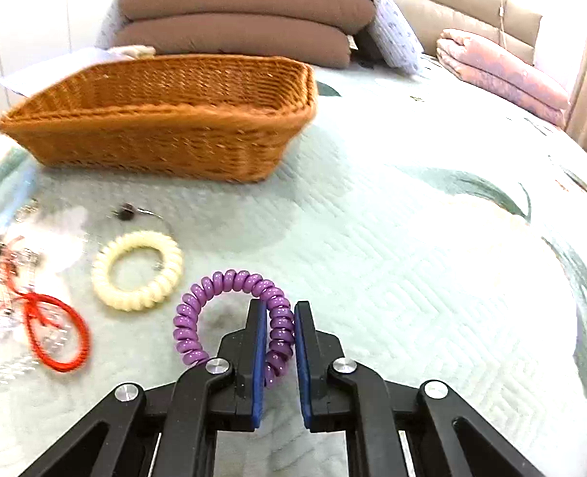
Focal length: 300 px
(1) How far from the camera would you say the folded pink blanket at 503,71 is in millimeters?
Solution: Roughly 834mm.
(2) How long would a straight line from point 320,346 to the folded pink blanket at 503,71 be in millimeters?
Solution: Roughly 1333mm.
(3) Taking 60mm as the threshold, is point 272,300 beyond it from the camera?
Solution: Yes.
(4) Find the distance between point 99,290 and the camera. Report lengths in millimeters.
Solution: Roughly 132mm.
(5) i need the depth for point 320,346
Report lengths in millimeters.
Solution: Roughly 91mm.
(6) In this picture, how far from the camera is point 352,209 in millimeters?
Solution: Roughly 210mm.
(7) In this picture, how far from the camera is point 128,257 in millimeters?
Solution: Roughly 155mm.
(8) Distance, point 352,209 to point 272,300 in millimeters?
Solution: Roughly 111mm.
